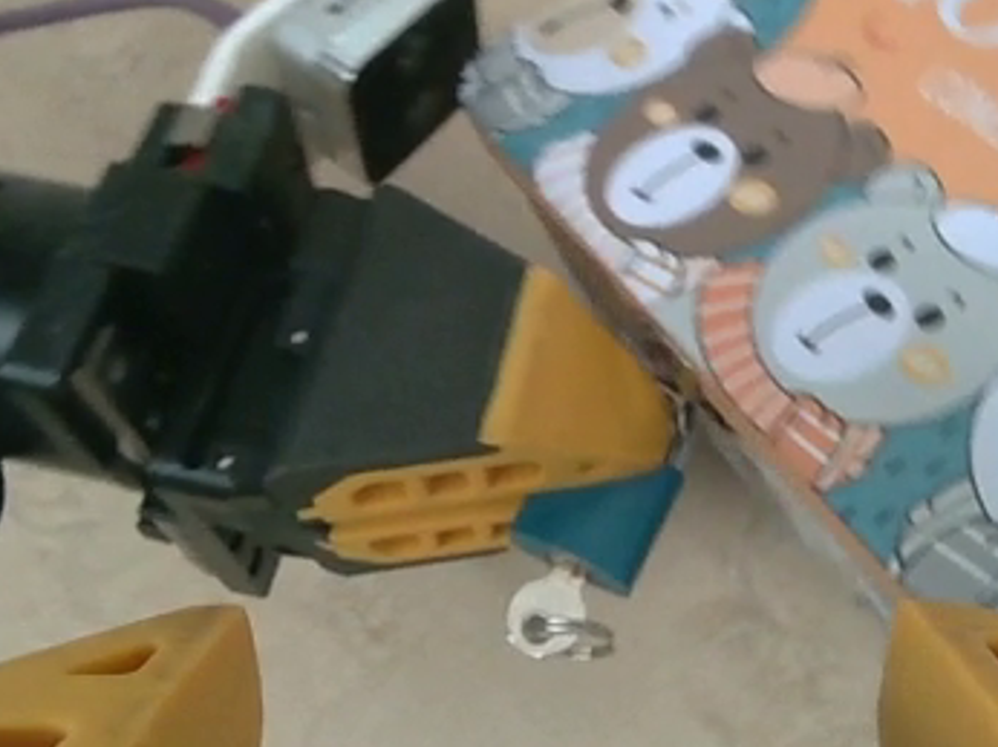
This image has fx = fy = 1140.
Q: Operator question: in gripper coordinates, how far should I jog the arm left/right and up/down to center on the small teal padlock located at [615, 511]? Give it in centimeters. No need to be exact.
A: right: 1 / down: 6
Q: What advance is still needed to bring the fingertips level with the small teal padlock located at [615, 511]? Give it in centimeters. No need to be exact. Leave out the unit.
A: 9
